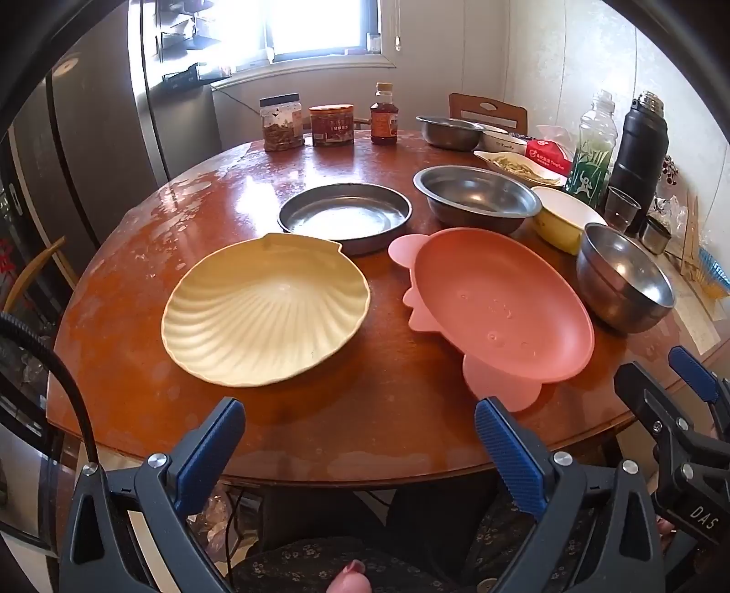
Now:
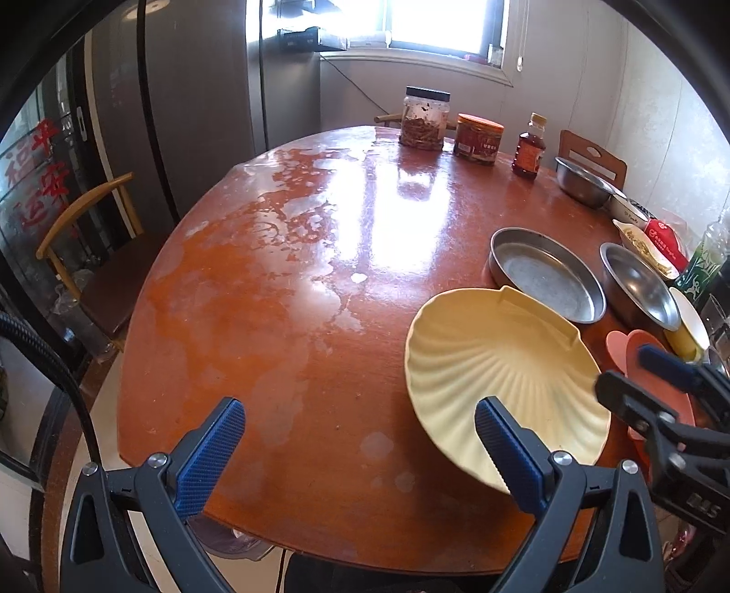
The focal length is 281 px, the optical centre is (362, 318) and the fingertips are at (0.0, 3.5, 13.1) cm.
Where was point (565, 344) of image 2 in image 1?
[331, 262]
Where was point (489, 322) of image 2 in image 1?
[256, 267]
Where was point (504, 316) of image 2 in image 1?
[272, 258]
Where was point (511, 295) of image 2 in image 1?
[278, 239]
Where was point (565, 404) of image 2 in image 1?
[327, 313]
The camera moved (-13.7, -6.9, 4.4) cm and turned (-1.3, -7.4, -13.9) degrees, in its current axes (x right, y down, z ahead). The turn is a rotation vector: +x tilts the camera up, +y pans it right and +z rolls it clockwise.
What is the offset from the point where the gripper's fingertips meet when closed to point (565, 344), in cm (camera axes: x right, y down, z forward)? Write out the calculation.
Same point in image 1: (331, 262)
Lens distortion: too large to triangulate
Depth by eye ≈ 16.9 cm
Right of the camera ≈ 15.1 cm
Down from the camera ≈ 1.9 cm
Offset = (right, down, depth) - fingertips = (15.1, 1.9, 16.9) - (0.0, 3.5, 13.1) = (15.1, -1.6, 3.8) cm
Between the fingers? no
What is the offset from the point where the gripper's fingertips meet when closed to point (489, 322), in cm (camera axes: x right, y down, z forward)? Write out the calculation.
Same point in image 1: (256, 267)
Lens distortion: too large to triangulate
Depth by eye ≈ 18.7 cm
Right of the camera ≈ 9.1 cm
Down from the camera ≈ 0.2 cm
Offset = (right, down, depth) - fingertips = (9.1, 0.2, 18.7) - (0.0, 3.5, 13.1) = (9.1, -3.3, 5.6) cm
Between the fingers? no
